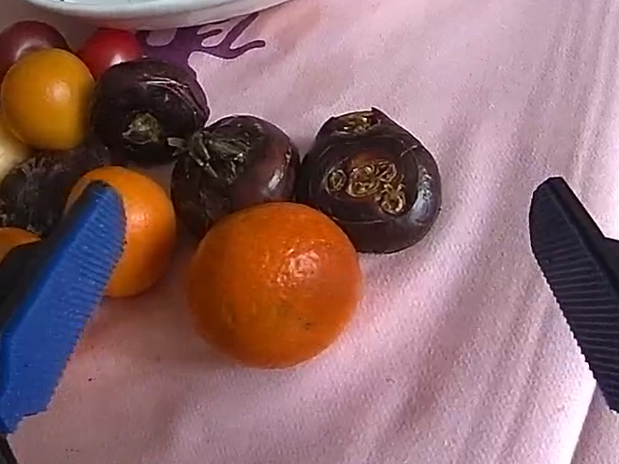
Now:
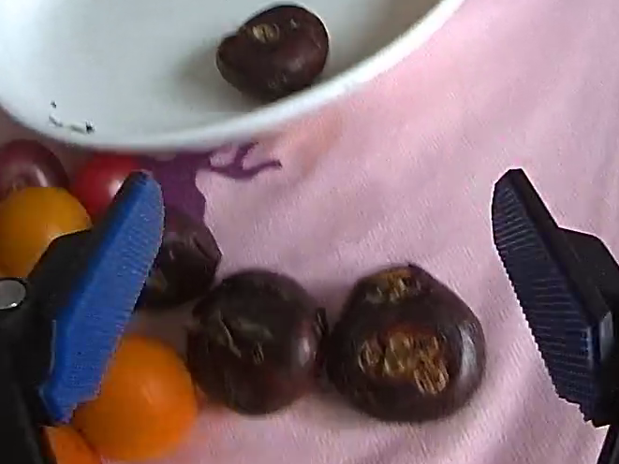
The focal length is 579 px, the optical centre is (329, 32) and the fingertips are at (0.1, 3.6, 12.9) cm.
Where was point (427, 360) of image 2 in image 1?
[386, 184]
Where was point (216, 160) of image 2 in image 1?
[208, 42]
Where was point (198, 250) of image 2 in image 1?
[189, 96]
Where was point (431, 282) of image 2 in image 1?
[392, 124]
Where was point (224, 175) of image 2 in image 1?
[214, 54]
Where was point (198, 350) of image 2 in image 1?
[180, 175]
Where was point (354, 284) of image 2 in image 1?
[323, 124]
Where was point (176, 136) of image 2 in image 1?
out of view
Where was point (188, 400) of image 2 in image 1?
[169, 234]
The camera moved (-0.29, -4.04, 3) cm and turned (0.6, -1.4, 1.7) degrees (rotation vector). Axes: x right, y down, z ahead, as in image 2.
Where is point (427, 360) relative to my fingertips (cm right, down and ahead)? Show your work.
Same point in image 1: (386, 184)
Lens distortion: too large to triangulate
Depth ≈ 12.9 cm
Right of the camera ≈ 2.5 cm
Down from the camera ≈ 8.4 cm
Offset = (right, down, depth) - fingertips = (2.5, 8.4, 12.9) - (0.1, 3.6, 12.9) = (2.4, 4.8, 0.0) cm
Between the fingers? no
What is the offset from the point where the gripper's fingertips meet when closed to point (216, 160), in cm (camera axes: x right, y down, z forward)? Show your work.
Same point in image 1: (208, 42)
Lens distortion: small
With the camera's turn undone = (208, 42) rotated by (-0.6, 1.4, -1.7) degrees = (223, 51)
Parallax in y = 51 - 160 = -109 px
Pixels from centre = 51 - 32 = 19 px
Depth = (focal length × move down - pixels from centre × move ahead) / parallax = (579 × (-4.04) - 19 × 3) / (-109) = (-2339.16 - 57) / (-109) = -2396.16 / (-109) = 22.0 cm
Right of the camera ≈ -4.4 cm
Down from the camera ≈ 5.0 cm
Offset = (right, down, depth) - fingertips = (-4.4, 5.0, 22.0) - (0.1, 3.6, 12.9) = (-4.5, 1.4, 9.1) cm
Between the fingers? no
